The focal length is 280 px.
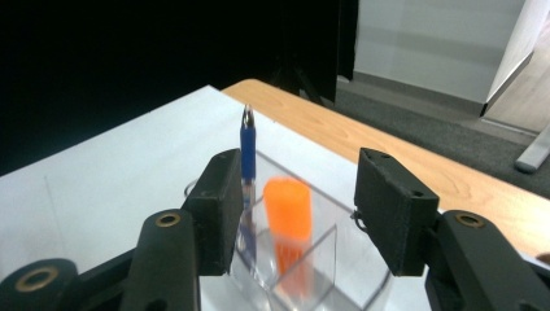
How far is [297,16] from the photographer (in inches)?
47.43

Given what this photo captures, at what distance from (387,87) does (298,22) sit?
769 millimetres

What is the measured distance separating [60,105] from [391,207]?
0.902m

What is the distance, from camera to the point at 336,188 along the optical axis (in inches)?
12.28

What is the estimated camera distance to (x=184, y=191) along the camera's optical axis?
1.096ft

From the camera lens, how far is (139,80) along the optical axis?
866mm

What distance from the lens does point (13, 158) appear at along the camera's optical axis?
709 millimetres

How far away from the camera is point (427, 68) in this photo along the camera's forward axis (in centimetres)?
148.1

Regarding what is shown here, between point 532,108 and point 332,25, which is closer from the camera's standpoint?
point 332,25

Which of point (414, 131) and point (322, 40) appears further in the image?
point (414, 131)

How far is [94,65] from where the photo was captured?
2.490ft

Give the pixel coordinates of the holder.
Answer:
(353,272)

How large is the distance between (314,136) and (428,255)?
351 mm

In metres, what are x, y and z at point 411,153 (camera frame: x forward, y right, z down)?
(0.365, 0.178, -0.002)

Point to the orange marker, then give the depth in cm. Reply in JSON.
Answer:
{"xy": [289, 219], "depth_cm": 15.2}

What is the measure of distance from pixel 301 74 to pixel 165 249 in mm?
1400

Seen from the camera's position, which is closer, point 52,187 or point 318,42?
point 52,187

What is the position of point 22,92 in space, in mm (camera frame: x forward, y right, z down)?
(675, -607, -150)

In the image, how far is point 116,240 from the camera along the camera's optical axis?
29.0 cm
